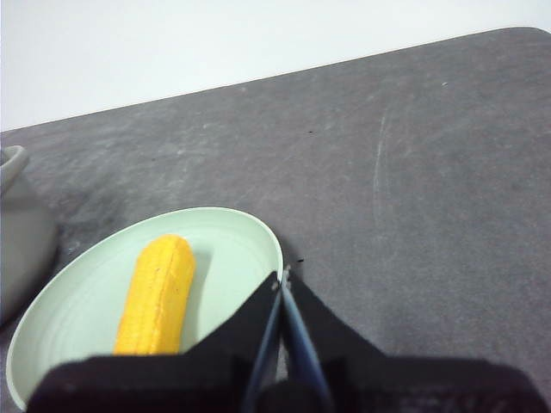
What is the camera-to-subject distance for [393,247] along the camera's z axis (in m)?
0.30

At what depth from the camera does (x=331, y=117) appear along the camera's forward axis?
1.744ft

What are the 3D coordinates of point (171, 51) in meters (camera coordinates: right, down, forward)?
(-0.211, -0.295, 0.745)

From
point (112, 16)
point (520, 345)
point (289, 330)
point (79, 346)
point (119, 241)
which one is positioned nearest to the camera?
point (289, 330)

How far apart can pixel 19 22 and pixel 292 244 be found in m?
0.74

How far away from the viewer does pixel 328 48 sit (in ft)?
2.38

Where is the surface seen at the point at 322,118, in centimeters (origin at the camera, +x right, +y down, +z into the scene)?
(5.5, -12.0, 53.6)

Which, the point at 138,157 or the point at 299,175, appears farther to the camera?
the point at 138,157

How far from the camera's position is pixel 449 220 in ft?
1.02

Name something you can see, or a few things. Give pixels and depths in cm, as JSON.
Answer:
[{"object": "corn", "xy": [159, 295], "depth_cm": 25.9}, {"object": "plate", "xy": [242, 249], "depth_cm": 32.9}]

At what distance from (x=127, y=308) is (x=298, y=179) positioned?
22.3 centimetres

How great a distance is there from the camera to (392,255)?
29.4 cm

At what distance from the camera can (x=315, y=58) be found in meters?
0.74

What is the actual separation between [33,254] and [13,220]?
0.112ft

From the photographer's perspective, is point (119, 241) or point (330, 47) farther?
point (330, 47)

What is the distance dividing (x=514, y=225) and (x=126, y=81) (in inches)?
29.21

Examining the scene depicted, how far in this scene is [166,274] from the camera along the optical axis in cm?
27.5

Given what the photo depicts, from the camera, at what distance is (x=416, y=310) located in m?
0.25
